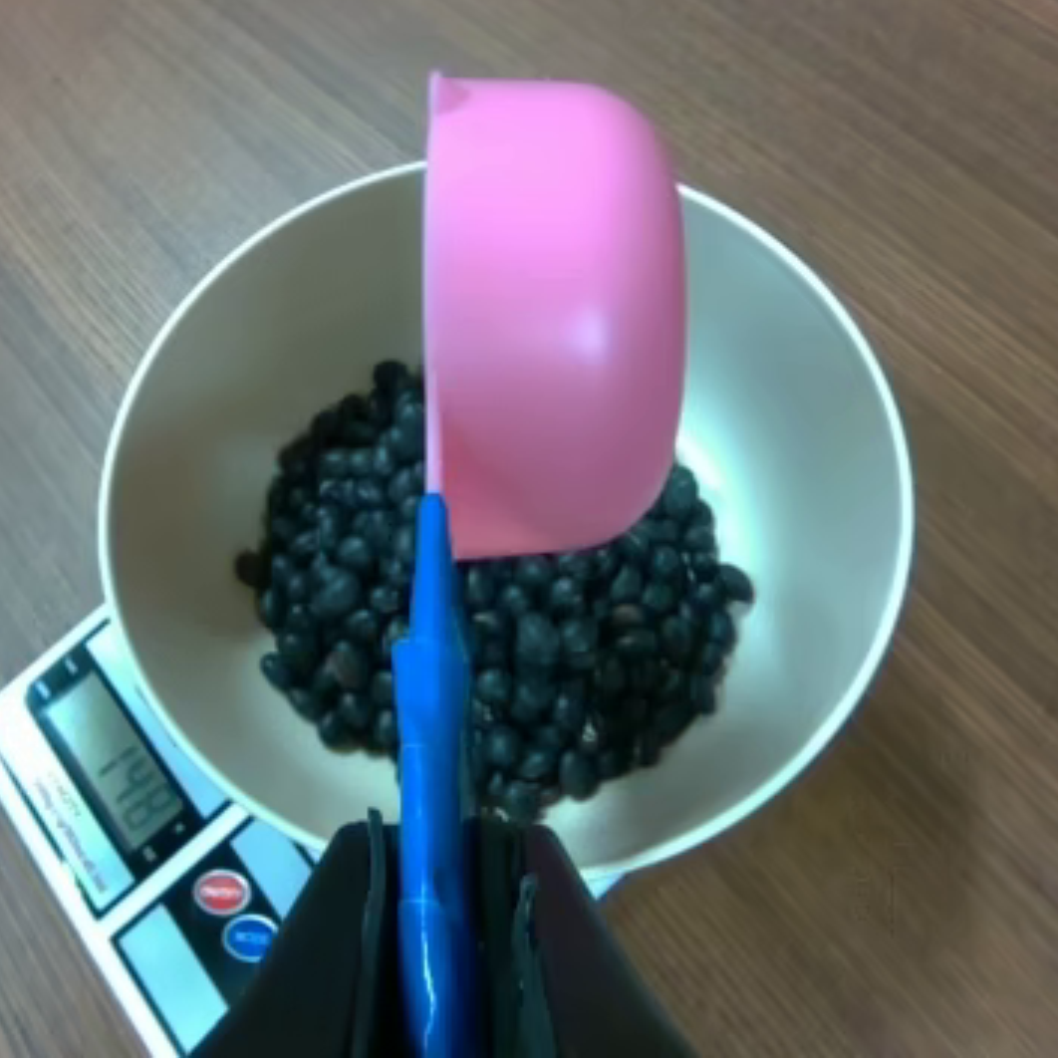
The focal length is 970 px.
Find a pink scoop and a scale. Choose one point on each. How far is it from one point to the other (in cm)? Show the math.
Pink scoop: pixel (554, 210), depth: about 12.2 cm
Scale: pixel (174, 874), depth: about 25.6 cm
Gap across the image: about 15.9 cm
Depth gap = 25.6 - 12.2 = 13.4 cm
Straight-line distance = sqrt(gap across the image^2 + depth gap^2) = sqrt(15.9^2 + 13.4^2) = 20.8 cm
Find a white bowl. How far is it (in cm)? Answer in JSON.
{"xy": [300, 312], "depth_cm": 24.8}
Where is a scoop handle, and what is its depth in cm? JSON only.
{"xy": [425, 656], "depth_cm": 9.0}
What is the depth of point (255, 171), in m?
0.38
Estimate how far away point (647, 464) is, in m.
0.13
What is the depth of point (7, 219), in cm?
37.9
